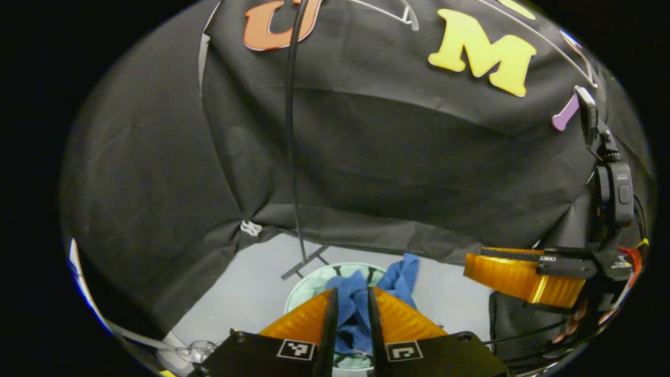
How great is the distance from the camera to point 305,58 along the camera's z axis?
0.465 metres

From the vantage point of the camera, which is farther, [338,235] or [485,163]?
[338,235]

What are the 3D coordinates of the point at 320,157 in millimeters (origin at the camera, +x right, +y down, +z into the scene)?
(-51, -125, 704)

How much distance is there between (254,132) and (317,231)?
23.38 inches

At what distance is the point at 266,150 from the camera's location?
2.534 feet

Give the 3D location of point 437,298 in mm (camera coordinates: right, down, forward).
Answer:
(400, 494, 600)

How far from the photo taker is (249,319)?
55.0 centimetres

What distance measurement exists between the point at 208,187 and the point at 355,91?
72.8 centimetres

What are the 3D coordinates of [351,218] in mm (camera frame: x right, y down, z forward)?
(78, 161, 941)

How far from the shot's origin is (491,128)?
1.497 ft

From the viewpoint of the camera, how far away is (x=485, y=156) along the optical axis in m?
0.537

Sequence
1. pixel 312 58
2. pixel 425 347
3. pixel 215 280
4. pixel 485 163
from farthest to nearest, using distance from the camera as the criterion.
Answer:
pixel 215 280
pixel 485 163
pixel 312 58
pixel 425 347

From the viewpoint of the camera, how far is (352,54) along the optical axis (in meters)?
0.431

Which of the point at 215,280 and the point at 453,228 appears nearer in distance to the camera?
the point at 215,280

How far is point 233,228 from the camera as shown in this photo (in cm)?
93.4

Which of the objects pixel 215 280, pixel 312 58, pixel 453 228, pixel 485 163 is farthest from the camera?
pixel 453 228

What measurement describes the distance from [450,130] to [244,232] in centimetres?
107.0

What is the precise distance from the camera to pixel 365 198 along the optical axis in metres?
0.805

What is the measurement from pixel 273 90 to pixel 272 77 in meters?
0.055

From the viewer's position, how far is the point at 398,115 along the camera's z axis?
525 millimetres

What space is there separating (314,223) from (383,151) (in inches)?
21.02

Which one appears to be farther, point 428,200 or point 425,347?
point 428,200

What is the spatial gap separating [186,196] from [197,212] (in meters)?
0.105
